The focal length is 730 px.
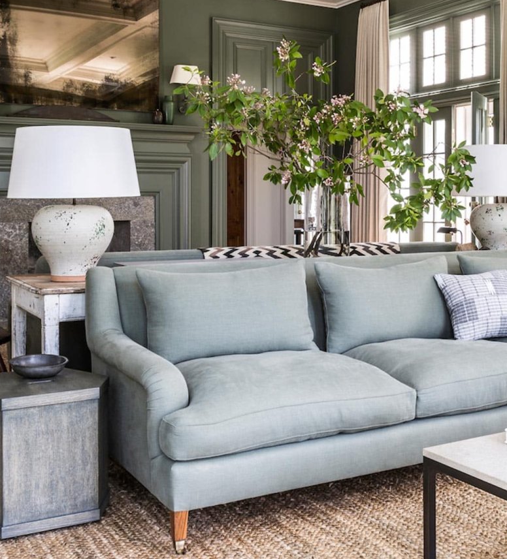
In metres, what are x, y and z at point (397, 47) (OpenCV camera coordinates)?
(1.42, -2.28, 7.21)

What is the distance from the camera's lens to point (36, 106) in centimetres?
640

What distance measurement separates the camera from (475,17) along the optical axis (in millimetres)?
6332

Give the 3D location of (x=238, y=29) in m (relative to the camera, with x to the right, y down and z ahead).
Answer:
(-0.15, -2.52, 7.37)

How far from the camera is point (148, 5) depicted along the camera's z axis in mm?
6878

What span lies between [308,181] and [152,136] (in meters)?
3.89

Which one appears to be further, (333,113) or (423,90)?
(423,90)

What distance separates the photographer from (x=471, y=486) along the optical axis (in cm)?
266

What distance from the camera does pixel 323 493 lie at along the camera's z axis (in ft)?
8.51

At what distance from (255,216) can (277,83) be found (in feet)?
4.88

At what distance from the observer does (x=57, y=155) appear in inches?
108

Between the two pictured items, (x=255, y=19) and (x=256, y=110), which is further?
(x=255, y=19)

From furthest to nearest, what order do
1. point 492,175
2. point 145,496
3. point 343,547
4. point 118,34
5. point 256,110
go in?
point 118,34 > point 492,175 > point 256,110 > point 145,496 > point 343,547

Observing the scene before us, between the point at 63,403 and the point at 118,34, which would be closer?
the point at 63,403

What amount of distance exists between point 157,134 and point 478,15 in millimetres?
3000

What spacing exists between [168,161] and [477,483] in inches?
217

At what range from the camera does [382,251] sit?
4.10m

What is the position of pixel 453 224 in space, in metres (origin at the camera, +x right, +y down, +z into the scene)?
(1.83, -0.50, 6.70)

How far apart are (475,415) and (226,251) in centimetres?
148

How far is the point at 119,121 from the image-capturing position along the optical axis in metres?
6.76

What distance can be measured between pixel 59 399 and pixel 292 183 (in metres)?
1.38

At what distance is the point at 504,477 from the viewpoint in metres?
1.72

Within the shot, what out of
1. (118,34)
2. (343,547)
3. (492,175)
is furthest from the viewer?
(118,34)
